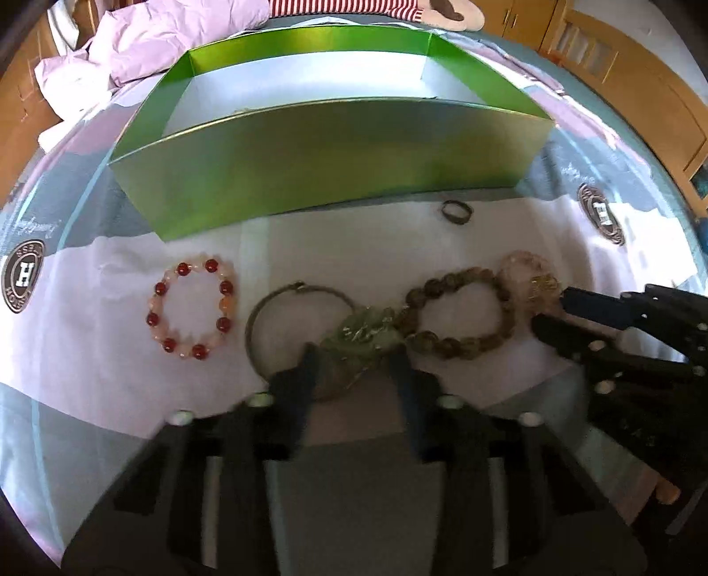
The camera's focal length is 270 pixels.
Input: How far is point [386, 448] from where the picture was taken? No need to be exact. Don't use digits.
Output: eleven centimetres
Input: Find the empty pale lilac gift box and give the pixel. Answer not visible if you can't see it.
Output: not visible
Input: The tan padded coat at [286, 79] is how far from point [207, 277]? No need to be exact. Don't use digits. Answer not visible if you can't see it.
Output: not visible
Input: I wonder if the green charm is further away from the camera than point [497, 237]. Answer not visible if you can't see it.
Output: no
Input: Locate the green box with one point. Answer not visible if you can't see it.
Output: [327, 160]
